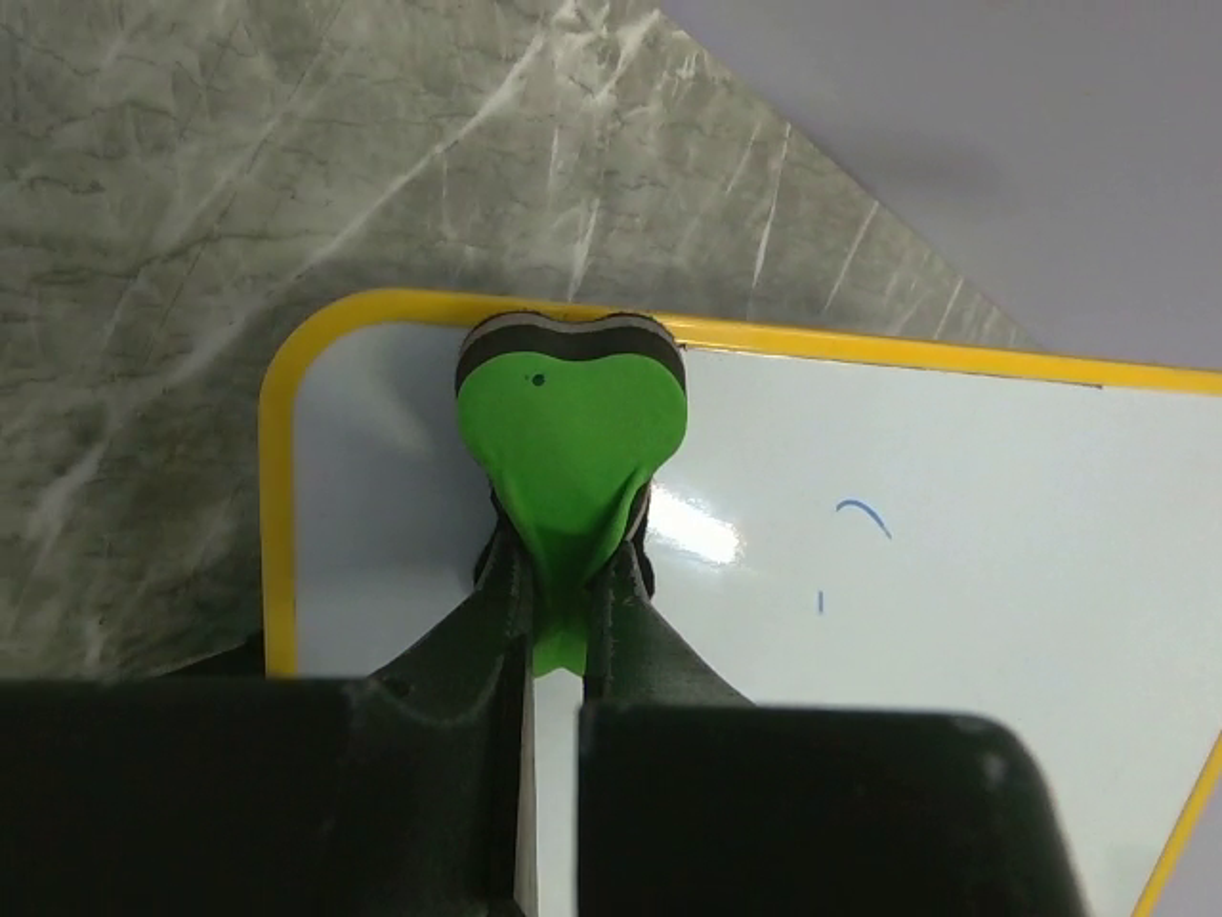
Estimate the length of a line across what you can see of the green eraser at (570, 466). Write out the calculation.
Physical span ≈ 5.9 cm
Edges: (570, 321), (570, 671)
Apparent span = 671 - 321 = 350 px
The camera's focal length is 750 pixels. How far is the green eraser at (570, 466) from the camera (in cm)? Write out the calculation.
Depth = focal length × physical span / apparent span = 750 × 5.9 / 350 = 12.6 cm
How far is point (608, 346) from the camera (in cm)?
11.6
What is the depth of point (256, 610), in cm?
17.9
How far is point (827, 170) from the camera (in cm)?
30.8
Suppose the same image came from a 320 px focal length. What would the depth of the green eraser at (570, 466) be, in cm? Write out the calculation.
Depth = focal length × physical span / apparent span = 320 × 5.9 / 350 = 5.4 cm
